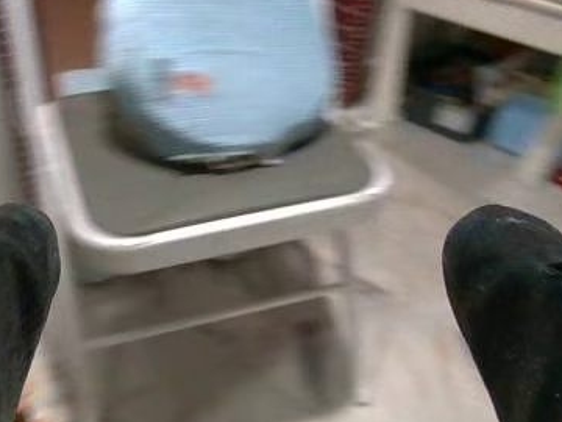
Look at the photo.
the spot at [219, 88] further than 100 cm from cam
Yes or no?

No.

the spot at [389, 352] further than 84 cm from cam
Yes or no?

Yes.

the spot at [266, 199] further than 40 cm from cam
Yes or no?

Yes.

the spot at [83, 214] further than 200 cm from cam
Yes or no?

No.

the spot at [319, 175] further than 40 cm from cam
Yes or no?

Yes.

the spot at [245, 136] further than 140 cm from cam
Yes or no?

No.

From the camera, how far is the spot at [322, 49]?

Its depth is about 82.4 cm.

